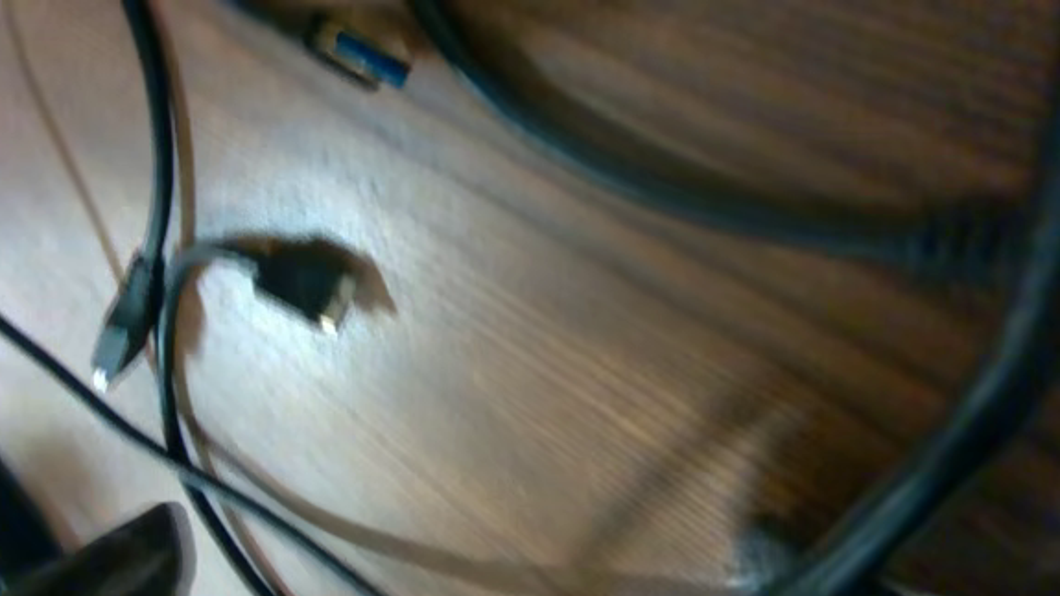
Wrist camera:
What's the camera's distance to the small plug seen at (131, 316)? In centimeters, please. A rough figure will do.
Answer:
It's roughly 20 cm from the lens.
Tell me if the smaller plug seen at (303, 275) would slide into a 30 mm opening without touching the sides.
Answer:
Yes
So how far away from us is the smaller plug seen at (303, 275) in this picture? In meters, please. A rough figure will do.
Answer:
Somewhere near 0.14 m.
